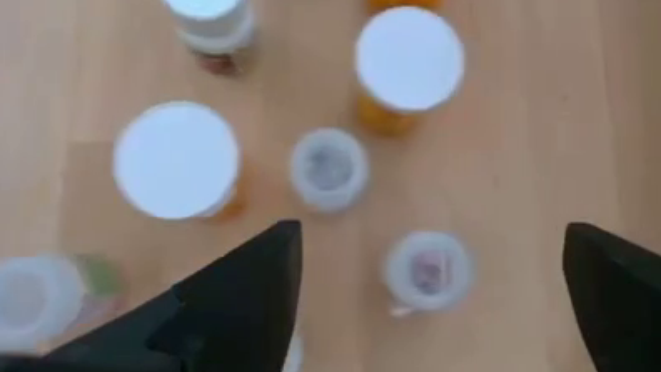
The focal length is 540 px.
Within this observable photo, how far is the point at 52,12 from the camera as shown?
0.28 meters

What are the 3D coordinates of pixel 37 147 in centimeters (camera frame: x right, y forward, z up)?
(-13.8, 27.0, 1.9)

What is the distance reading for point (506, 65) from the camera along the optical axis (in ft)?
0.92

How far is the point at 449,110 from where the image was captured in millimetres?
277

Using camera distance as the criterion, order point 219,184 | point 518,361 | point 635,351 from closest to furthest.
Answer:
point 635,351, point 219,184, point 518,361

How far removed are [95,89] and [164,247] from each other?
0.279 feet

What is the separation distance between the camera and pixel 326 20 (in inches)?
11.08

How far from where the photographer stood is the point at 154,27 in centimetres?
27.9

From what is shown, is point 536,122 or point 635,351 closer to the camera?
point 635,351

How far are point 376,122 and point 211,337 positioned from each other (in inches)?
7.84

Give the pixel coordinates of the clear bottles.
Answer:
[426, 267]

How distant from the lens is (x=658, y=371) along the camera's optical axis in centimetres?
7.4

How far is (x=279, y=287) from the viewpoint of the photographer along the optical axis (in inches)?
3.64

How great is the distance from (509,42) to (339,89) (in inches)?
3.80

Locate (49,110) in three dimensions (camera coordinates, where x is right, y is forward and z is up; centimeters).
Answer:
(-13.4, 27.2, 3.7)

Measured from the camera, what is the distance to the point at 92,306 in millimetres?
230

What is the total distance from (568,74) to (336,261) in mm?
160

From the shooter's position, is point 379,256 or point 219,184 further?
point 379,256
